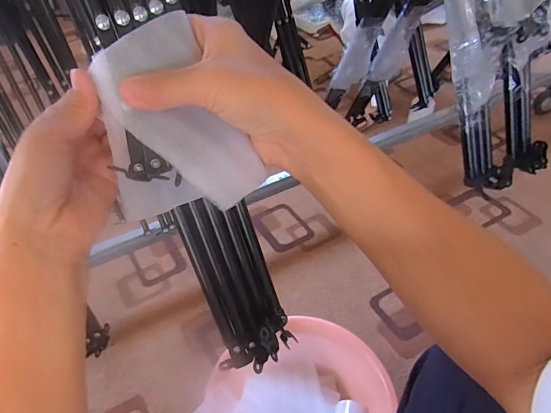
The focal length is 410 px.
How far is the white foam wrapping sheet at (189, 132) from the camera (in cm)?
23.5
